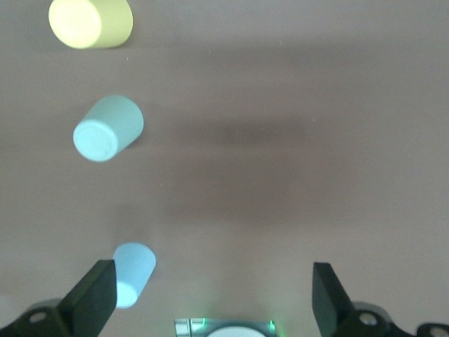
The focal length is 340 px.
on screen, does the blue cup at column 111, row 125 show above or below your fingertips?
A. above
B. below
A.
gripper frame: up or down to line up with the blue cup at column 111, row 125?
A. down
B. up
B.
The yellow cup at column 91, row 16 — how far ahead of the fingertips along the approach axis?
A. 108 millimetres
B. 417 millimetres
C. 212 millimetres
C.
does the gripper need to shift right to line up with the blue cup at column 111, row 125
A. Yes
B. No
B.
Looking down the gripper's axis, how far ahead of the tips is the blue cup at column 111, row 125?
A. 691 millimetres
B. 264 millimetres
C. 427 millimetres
B.
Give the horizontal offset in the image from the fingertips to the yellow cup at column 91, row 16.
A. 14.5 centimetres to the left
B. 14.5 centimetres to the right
A.
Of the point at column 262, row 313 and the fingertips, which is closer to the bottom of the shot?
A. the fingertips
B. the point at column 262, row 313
B.
